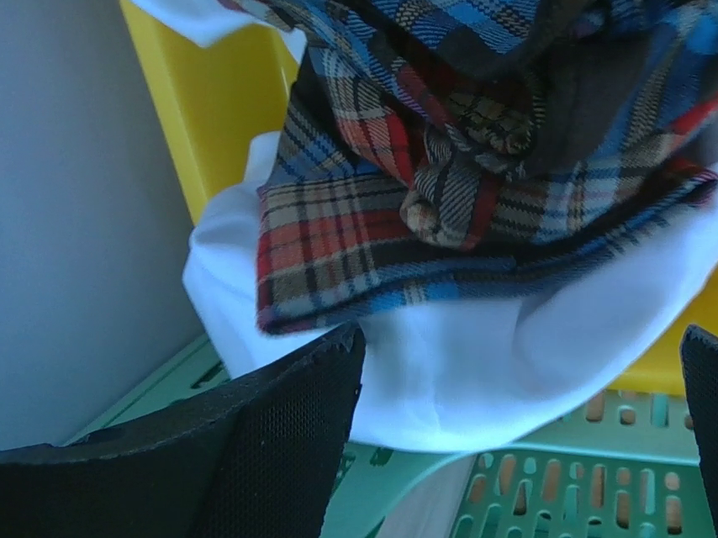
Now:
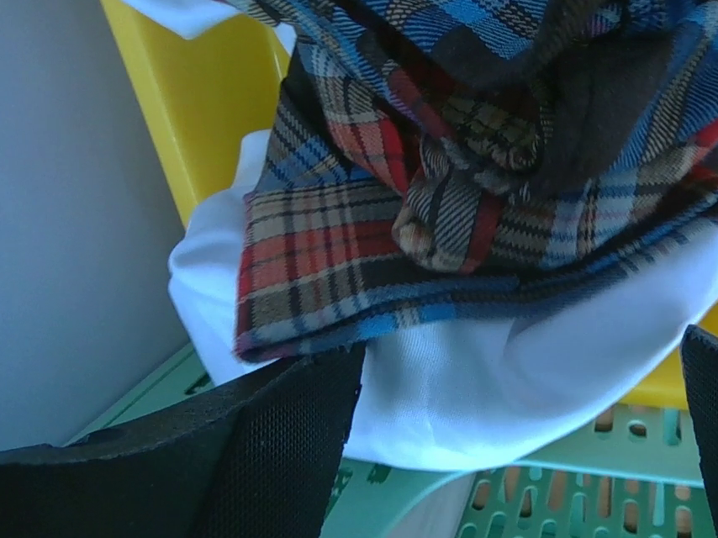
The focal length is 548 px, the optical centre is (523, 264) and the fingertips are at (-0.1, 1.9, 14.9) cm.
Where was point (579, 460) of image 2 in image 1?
[572, 443]
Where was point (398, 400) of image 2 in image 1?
[403, 382]
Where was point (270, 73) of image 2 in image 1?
[276, 81]
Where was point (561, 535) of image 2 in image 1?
[555, 522]
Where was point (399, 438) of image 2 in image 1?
[402, 421]
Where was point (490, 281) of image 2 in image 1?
[489, 261]
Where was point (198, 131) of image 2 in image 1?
[210, 132]
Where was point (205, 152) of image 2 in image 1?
[216, 151]
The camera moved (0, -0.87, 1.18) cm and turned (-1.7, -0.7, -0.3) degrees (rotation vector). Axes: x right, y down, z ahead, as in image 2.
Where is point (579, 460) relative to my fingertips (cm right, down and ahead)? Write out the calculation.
Match in image 1: (572, 443)
Lens distortion: small
Corrected for the turn = (572, 443) rotated by (1.7, 0.7, 0.3) degrees = (577, 426)
Shift in y = 426 - 460 = -34 px
Pixels from centre = 426 - 264 = 162 px
Depth = (focal length * move down - pixels from centre * move ahead) / shift = (548 * (-0.87) - 162 * 1.18) / (-34) = (-476.76 - 191.16) / (-34) = -667.92 / (-34) = 19.6 cm
Right of the camera = (x - centre x) * depth / focal length = (579 - 523) * 19.6 / 548 = 2.0 cm
Down from the camera = (y - centre y) * depth / focal length = (460 - 264) * 19.6 / 548 = 7.0 cm
From the fingertips = (right, down, depth) - fingertips = (2.0, 7.0, 19.6) - (-0.1, 1.9, 14.9) = (2.1, 5.1, 4.7) cm
Between the fingers? no
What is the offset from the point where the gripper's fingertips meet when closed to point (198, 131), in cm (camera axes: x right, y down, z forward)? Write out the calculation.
Match in image 1: (210, 132)
Lens distortion: small
Corrected for the turn = (210, 132) rotated by (1.7, 0.7, 0.3) degrees = (217, 114)
Shift in x = 217 - 198 = 19 px
Pixels from centre = 217 - 523 = -306 px
Depth = (focal length * move right - pixels from centre * move ahead) / shift = (548 * 0 - (-306) * 1.18) / 19 = (0 - (-361.08)) / 19 = 361.08 / 19 = 19.0 cm
Right of the camera: about -11.4 cm
Down from the camera: about -4.7 cm
From the fingertips = (right, down, depth) - fingertips = (-11.4, -4.7, 19.0) - (-0.1, 1.9, 14.9) = (-11.3, -6.6, 4.1) cm
Between the fingers? no
